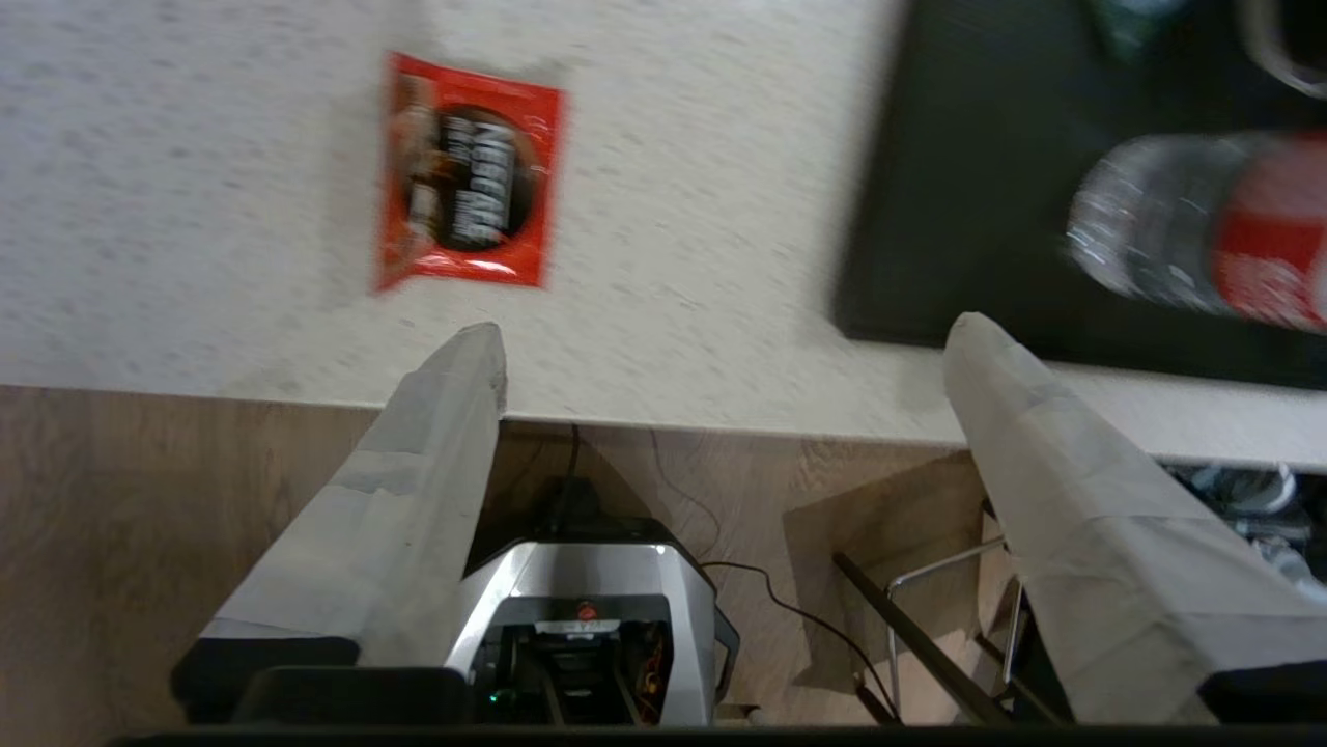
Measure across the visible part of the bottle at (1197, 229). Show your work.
Real span ≈ 6.5 cm
Opposite edges: (1197, 135), (1197, 309)
Apparent span = 309 - 135 = 174 px
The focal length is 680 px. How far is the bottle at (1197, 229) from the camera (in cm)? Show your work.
Depth = focal length × real span / apparent span = 680 × 6.5 / 174 = 25.4 cm
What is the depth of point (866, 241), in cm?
27.6
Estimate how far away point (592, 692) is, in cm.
112.2
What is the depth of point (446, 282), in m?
0.229
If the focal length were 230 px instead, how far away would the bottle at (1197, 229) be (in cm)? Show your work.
Depth = focal length × real span / apparent span = 230 × 6.5 / 174 = 8.6 cm
